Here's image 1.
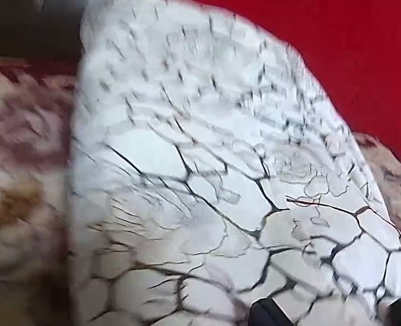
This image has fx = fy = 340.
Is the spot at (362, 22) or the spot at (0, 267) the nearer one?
Between the spot at (362, 22) and the spot at (0, 267), the one closer to the camera is the spot at (0, 267).
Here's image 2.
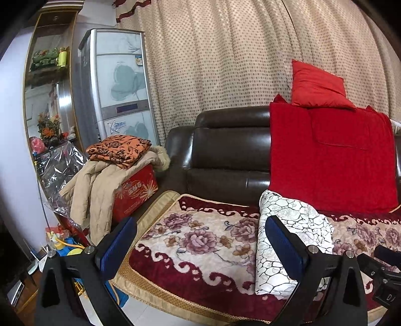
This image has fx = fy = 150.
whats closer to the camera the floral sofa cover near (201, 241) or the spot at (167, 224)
In the depth comparison of the floral sofa cover near (201, 241) and the spot at (167, 224), the closer one is the floral sofa cover near (201, 241).
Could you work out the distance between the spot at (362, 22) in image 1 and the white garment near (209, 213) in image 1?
A straight line from the spot at (362, 22) in image 1 to the white garment near (209, 213) in image 1 would be 55.6 cm long.
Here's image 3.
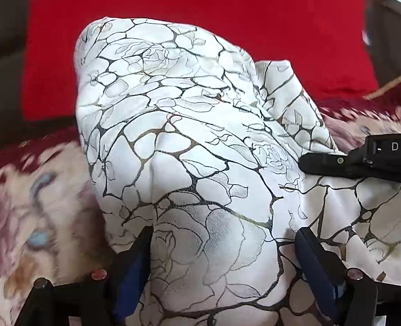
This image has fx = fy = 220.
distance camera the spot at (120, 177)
From the lens, the spot at (120, 177) is about 11.9 cm away.
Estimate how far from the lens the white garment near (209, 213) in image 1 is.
From the look of it, the white garment near (209, 213) in image 1 is 16.5 cm from the camera.
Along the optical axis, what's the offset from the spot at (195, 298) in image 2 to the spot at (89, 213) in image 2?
The extra depth of the spot at (89, 213) in image 2 over the spot at (195, 298) in image 2 is 16.4 cm.
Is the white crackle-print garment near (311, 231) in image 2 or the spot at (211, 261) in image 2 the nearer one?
In the depth comparison of the white crackle-print garment near (311, 231) in image 2 and the spot at (211, 261) in image 2, the closer one is the white crackle-print garment near (311, 231) in image 2.
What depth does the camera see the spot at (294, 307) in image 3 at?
The camera is separated from the spot at (294, 307) in image 3 by 8.0 cm.
